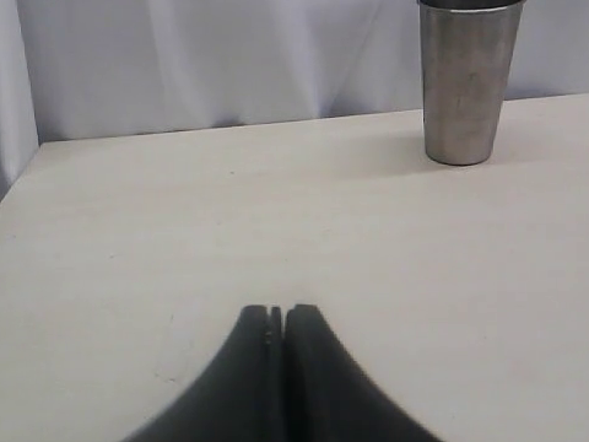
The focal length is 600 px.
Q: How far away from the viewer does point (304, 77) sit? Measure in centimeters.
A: 66 cm.
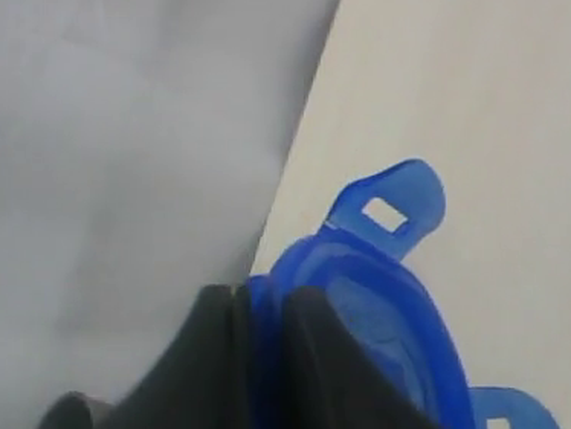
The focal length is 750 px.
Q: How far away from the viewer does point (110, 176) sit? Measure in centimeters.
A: 49 cm.
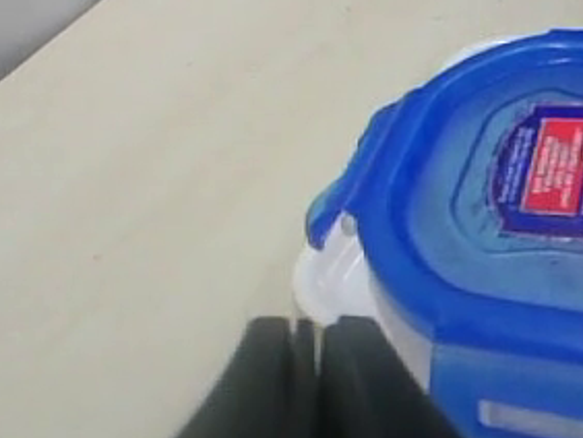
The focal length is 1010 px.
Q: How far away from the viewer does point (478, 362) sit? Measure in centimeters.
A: 16 cm.
